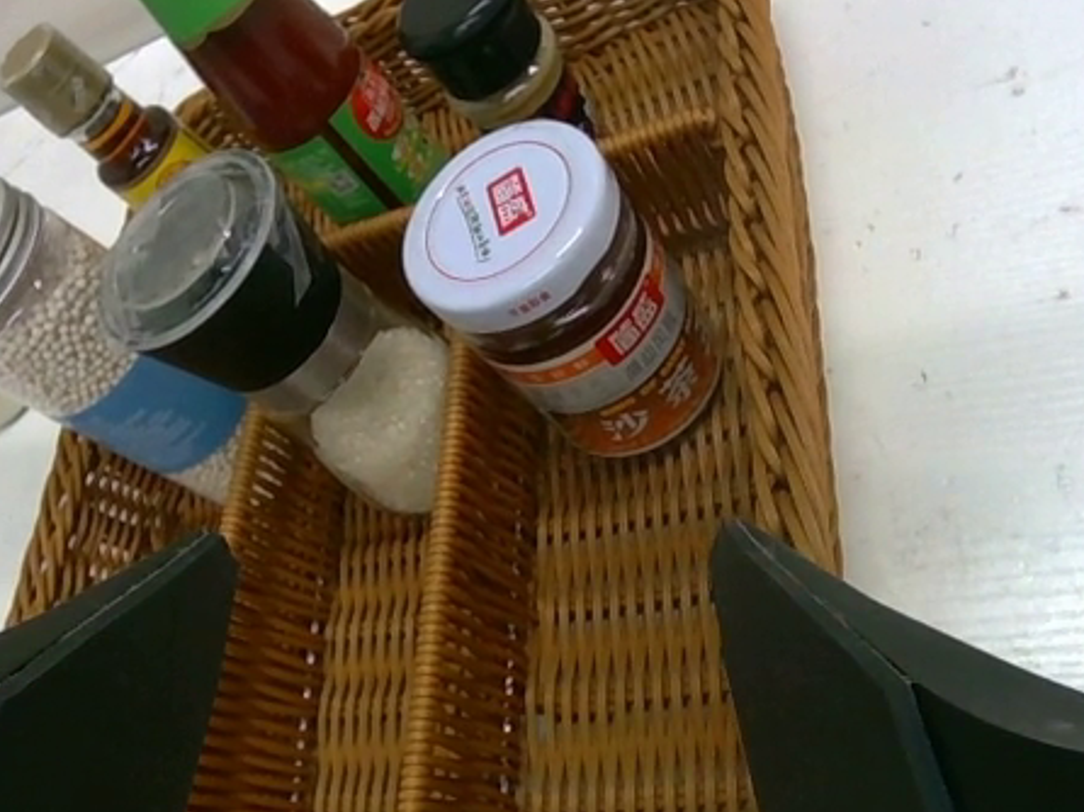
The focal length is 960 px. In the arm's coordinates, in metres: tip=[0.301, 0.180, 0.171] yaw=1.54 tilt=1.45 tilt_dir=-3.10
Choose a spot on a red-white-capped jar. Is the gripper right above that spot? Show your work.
Red-white-capped jar: pixel (528, 251)
Where the gripper would land: (767, 747)
Error right in the image ≈ -0.011 m
Error up in the image ≈ 0.101 m
Image right, in the arm's axes = (cos(yaw), sin(yaw)) = (cos(1.54), sin(1.54)) = (0.031, 1.000)
Image up, in the arm's axes = (-sin(yaw), cos(yaw)) = (-1.000, 0.031)
Move = error right × image right + error up × image up = -0.011 × (0.031, 1.000) + 0.101 × (-1.000, 0.031) = (-0.101, -0.008) m
Target = tip + move = (0.301, 0.180) + (-0.101, -0.008) = (0.200, 0.172) m
Length of the move = √((-0.101)² + (-0.008)²) = 0.101 m
Lined up (within 0.02 m)? 0.101 ≥ 0.02, so no
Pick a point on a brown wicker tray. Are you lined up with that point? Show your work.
Brown wicker tray: pixel (475, 774)
Where the gripper would land: (767, 747)
Error right in the image ≈ -0.072 m
Error up in the image ≈ -0.005 m
Image right, in the arm's axes = (cos(yaw), sin(yaw)) = (cos(1.54), sin(1.54)) = (0.031, 1.000)
Image up, in the arm's axes = (-sin(yaw), cos(yaw)) = (-1.000, 0.031)
Move = error right × image right + error up × image up = -0.072 × (0.031, 1.000) + (-0.005) × (-1.000, 0.031) = (0.003, -0.072) m
Target = tip + move = (0.301, 0.180) + (0.003, -0.072) = (0.304, 0.108) m
Length of the move = √(0.003² + (-0.072)²) = 0.072 m
Lined up (within 0.02 m)? 0.072 ≥ 0.02, so no
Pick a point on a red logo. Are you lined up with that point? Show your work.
Red logo: pixel (511, 198)
Where the gripper would land: (767, 747)
Error right in the image ≈ -0.016 m
Error up in the image ≈ 0.120 m
Image right, in the arm's axes = (cos(yaw), sin(yaw)) = (cos(1.54), sin(1.54)) = (0.031, 1.000)
Image up, in the arm's axes = (-sin(yaw), cos(yaw)) = (-1.000, 0.031)
Move = error right × image right + error up × image up = -0.016 × (0.031, 1.000) + 0.120 × (-1.000, 0.031) = (-0.120, -0.012) m
Target = tip + move = (0.301, 0.180) + (-0.120, -0.012) = (0.181, 0.168) m
Length of the move = √((-0.120)² + (-0.012)²) = 0.121 m
Lined up (within 0.02 m)? 0.121 ≥ 0.02, so no
